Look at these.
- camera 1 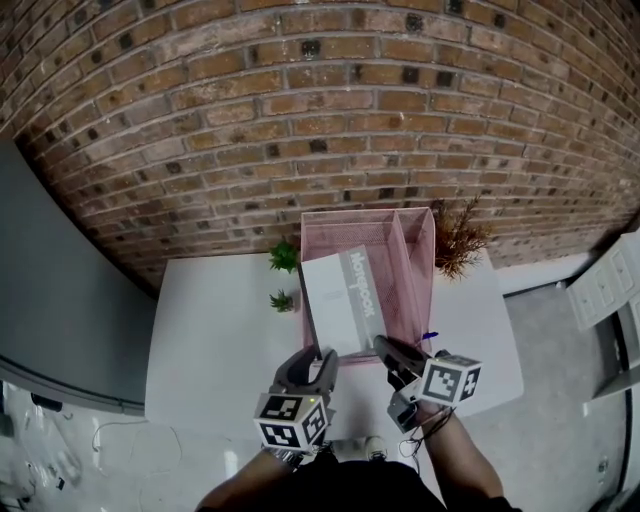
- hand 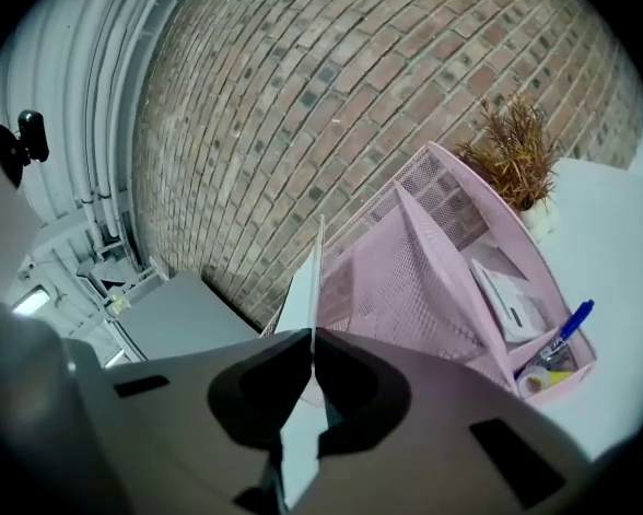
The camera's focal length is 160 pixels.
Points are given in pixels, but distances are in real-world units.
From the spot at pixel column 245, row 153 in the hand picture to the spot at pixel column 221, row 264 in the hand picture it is 56 centimeters.
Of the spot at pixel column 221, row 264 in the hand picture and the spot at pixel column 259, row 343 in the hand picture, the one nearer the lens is the spot at pixel column 259, row 343 in the hand picture.
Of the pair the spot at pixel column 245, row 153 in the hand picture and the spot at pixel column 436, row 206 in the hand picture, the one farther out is the spot at pixel column 245, row 153 in the hand picture.
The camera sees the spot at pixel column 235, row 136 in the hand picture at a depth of 42 centimeters.
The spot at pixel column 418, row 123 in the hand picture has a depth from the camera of 28 centimeters.
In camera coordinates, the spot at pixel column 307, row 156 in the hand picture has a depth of 40 centimeters.
